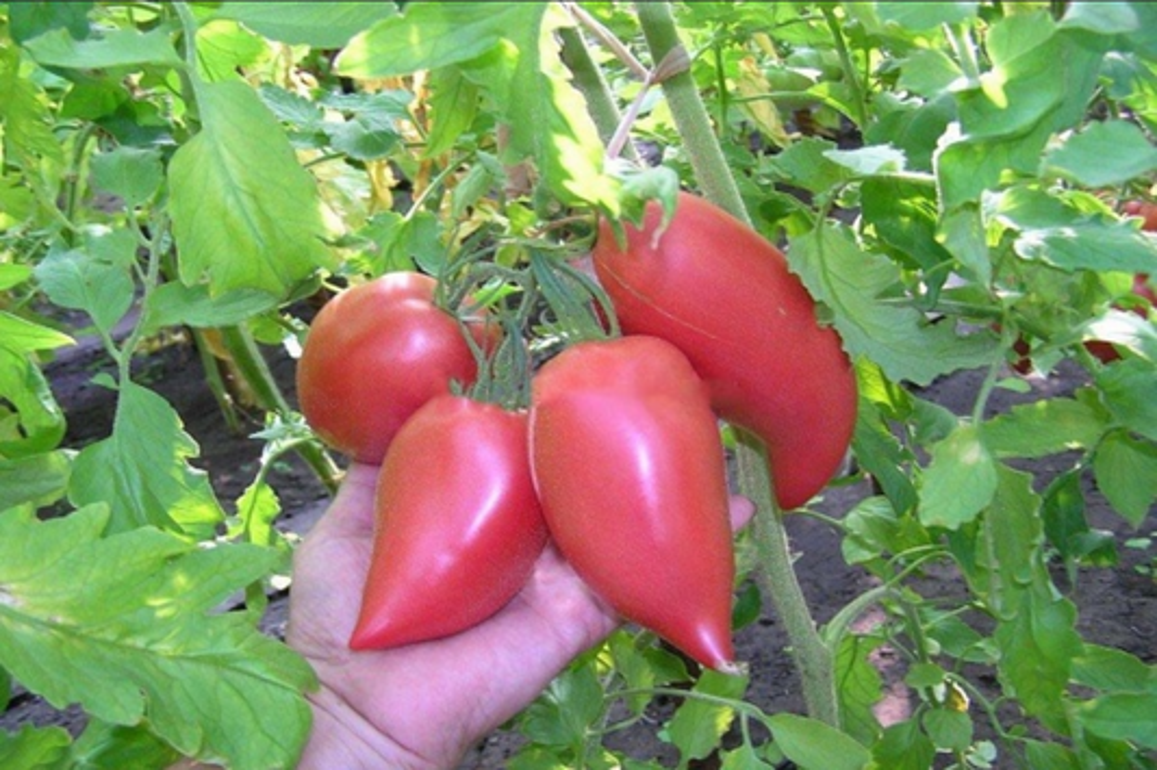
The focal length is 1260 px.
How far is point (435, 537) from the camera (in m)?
0.615
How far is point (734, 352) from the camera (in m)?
0.605
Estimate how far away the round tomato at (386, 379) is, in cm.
67.9
